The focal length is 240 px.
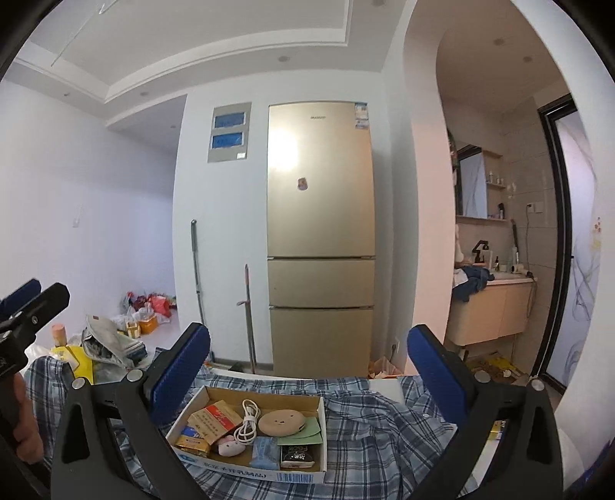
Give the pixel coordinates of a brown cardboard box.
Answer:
(300, 473)

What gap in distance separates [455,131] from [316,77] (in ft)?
3.992

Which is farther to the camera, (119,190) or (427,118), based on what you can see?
(119,190)

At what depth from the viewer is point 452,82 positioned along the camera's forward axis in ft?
3.973

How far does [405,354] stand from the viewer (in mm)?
1242

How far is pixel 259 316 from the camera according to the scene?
66.95 inches

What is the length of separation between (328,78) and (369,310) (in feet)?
5.788

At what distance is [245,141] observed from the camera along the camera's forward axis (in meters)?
1.594

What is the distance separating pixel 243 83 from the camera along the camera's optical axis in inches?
60.99

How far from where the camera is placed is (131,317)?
2.161 m

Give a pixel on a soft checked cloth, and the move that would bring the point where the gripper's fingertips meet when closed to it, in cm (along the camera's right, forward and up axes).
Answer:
(369, 442), offset (10.3, 16.1, -27.0)

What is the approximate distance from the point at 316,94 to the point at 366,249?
132.2cm

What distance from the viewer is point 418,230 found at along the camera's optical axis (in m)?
1.153

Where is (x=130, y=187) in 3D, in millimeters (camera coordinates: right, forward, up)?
(-2331, 2393, 917)

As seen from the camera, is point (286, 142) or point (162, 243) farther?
point (162, 243)

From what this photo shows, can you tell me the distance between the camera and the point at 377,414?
35.0cm

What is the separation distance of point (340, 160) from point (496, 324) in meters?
1.425

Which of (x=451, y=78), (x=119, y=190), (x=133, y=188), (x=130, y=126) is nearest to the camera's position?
(x=451, y=78)

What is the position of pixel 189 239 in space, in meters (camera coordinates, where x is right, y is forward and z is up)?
(-0.919, 1.691, 0.136)
